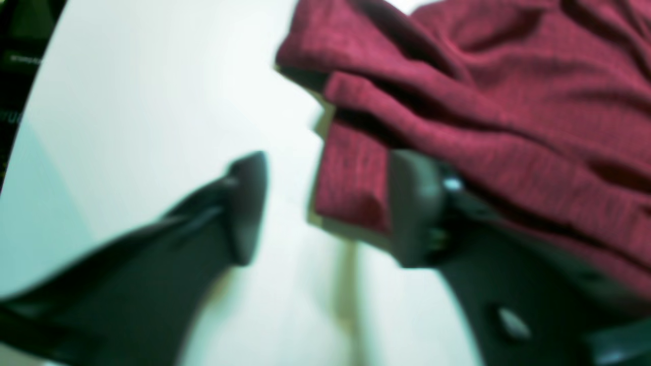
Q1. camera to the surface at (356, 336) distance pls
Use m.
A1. Approximately 0.151 metres

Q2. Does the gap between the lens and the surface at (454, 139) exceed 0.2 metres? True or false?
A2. False

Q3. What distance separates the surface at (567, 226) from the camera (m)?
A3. Approximately 0.149 metres

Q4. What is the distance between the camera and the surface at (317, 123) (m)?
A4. Approximately 0.170 metres

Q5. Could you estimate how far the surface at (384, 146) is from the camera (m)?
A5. Approximately 0.164 metres

